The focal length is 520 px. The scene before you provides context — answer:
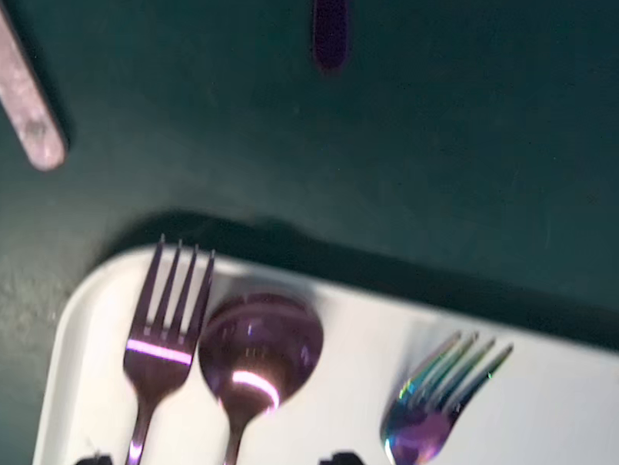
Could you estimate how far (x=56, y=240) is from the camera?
167 mm

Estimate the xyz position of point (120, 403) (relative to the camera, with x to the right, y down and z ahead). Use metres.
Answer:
(-0.070, 0.058, 0.181)

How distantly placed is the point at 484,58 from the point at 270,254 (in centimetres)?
9.2

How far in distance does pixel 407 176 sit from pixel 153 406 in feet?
0.38

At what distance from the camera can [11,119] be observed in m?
0.15

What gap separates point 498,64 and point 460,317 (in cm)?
7.9

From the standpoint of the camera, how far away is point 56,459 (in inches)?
7.06

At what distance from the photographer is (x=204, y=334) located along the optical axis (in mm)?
171

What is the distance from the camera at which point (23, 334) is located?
0.563ft

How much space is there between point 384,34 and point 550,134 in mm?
64

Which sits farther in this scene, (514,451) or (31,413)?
(514,451)

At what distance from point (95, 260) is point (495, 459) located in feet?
0.53

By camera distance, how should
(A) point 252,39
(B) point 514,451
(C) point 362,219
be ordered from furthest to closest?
(B) point 514,451 → (C) point 362,219 → (A) point 252,39

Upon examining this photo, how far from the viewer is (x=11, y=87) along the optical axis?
146 mm

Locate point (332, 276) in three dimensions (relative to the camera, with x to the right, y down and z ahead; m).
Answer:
(0.006, 0.014, 0.188)

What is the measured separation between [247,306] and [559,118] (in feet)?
0.39

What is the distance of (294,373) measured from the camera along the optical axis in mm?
176

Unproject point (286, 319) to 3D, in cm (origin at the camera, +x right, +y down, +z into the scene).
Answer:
(-0.9, 2.5, 16.9)

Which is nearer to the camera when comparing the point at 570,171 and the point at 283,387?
the point at 283,387

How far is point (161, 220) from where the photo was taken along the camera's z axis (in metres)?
0.17

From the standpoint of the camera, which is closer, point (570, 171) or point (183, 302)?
point (183, 302)

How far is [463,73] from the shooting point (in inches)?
7.11

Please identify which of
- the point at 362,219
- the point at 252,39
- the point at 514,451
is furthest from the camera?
the point at 514,451
